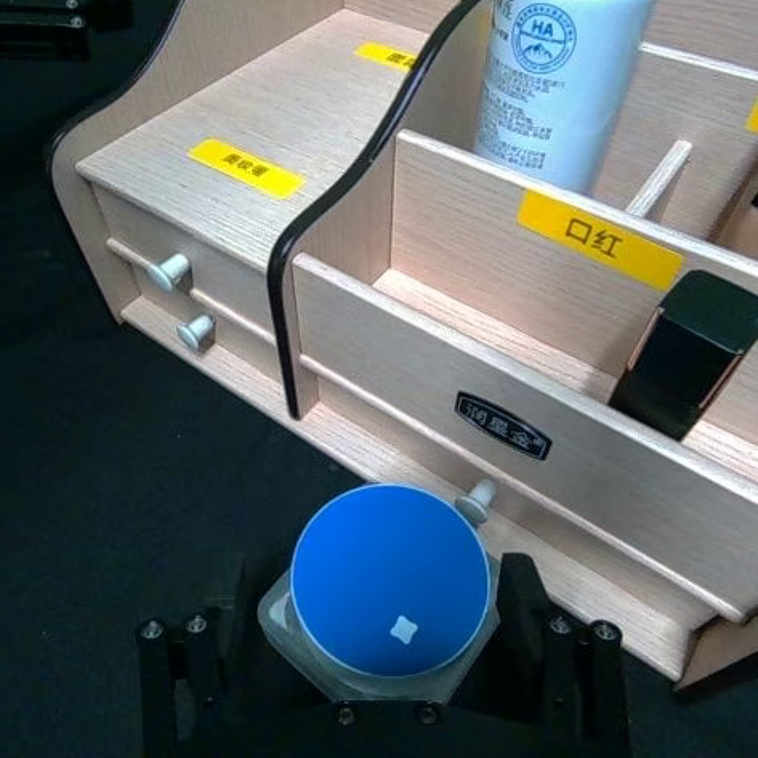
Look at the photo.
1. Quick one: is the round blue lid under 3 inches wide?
yes
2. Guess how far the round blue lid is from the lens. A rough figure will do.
In this image, the depth of the round blue lid is roughly 7 inches.
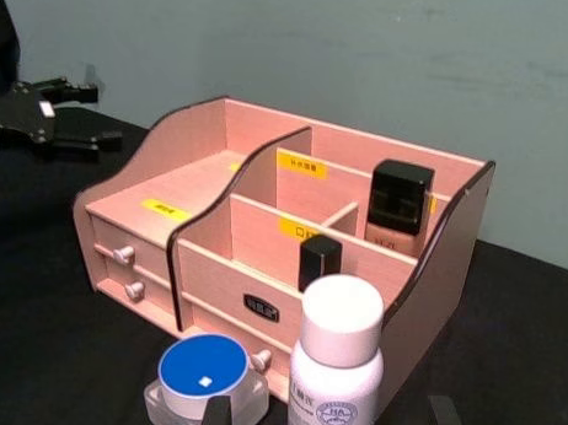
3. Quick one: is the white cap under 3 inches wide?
yes
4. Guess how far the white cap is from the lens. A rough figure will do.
In this image, the depth of the white cap is roughly 8 inches.
